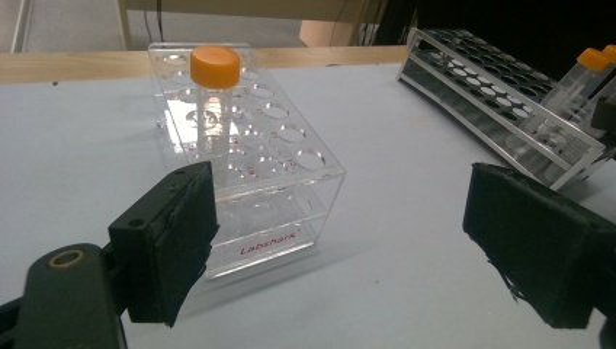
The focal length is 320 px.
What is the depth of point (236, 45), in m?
0.256
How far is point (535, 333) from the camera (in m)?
0.208
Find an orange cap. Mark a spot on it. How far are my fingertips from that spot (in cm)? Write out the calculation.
Where the fingertips would meet: pixel (336, 192), depth ≈ 11.2 cm
Orange cap: pixel (214, 60), depth ≈ 13.1 cm
Ahead = object depth − fingertip depth = 13.1 − 11.2 = 1.9 cm
Right of the fingertips ≈ -4.9 cm
Down from the fingertips ≈ -5.4 cm
Distance = √(ahead² + right² + down²) = √(1.9² + (-4.9)² + (-5.4)²) = 7.5 cm
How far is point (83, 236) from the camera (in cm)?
18.9
